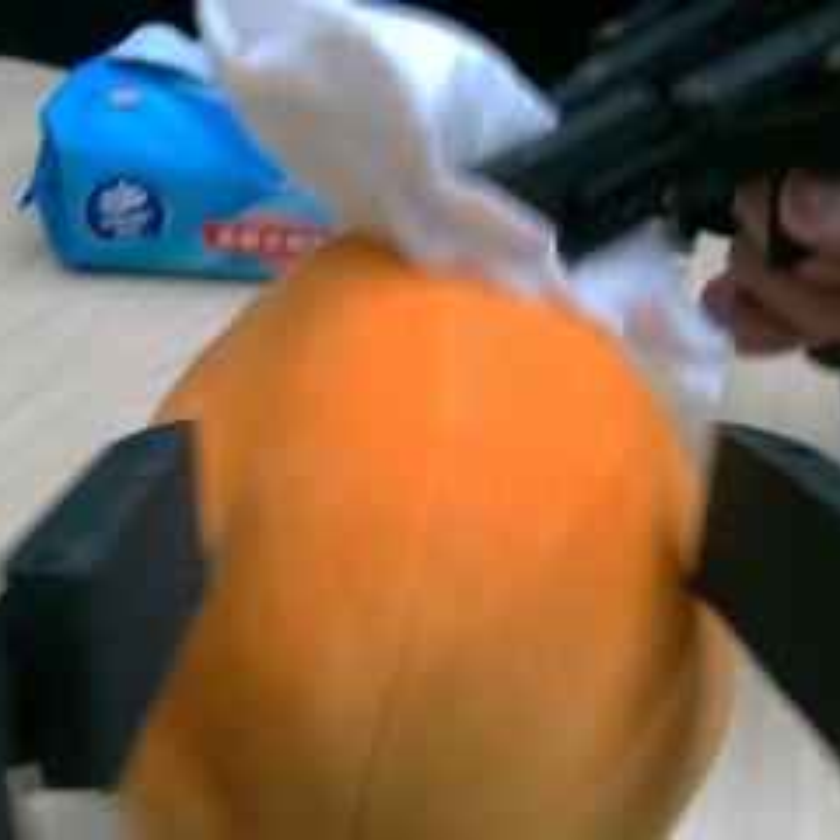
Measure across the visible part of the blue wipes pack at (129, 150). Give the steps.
True size ~ 10.2 cm
Endpoints: (71, 75), (225, 275)
Apparent size = sqrt((225 - 71)**2 + (275 - 75)**2) = 252 px
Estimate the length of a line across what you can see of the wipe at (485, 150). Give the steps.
True size ~ 3.6 cm
Endpoints: (425, 264), (523, 78)
Apparent size = sqrt((523 - 425)**2 + (264 - 78)**2) = 210 px
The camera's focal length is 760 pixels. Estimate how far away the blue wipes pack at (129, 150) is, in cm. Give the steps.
Depth = focal length * true size / apparent size = 760 * 10.2 / 252 = 30.8 cm
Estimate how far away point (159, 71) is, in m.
0.324
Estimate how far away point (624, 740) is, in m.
0.088
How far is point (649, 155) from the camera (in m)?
0.134
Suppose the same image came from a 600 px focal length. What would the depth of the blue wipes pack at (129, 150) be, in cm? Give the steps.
Depth = focal length * true size / apparent size = 600 * 10.2 / 252 = 24.3 cm
